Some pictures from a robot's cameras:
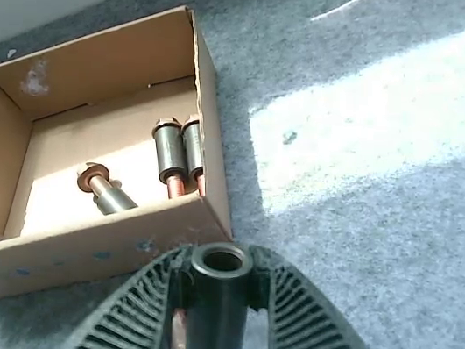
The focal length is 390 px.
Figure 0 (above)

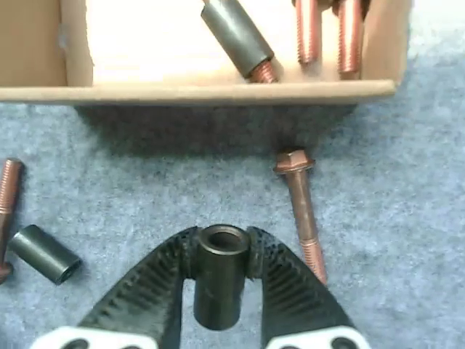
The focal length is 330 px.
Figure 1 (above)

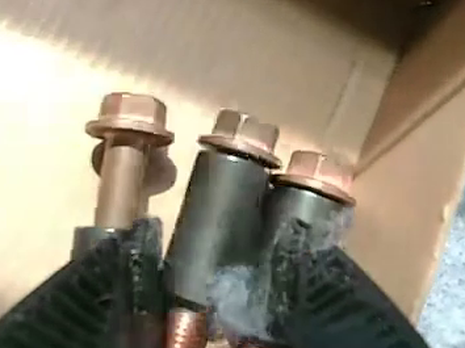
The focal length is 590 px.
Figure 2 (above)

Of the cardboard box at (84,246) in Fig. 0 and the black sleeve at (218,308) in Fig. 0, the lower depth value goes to the black sleeve.
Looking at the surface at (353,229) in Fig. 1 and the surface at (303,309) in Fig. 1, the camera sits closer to the surface at (303,309) in Fig. 1.
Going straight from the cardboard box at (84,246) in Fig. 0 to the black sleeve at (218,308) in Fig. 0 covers 10.3 cm.
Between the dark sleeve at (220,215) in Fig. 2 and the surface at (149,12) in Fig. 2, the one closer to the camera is the dark sleeve at (220,215) in Fig. 2.
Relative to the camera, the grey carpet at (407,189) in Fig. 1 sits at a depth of 16.4 cm.
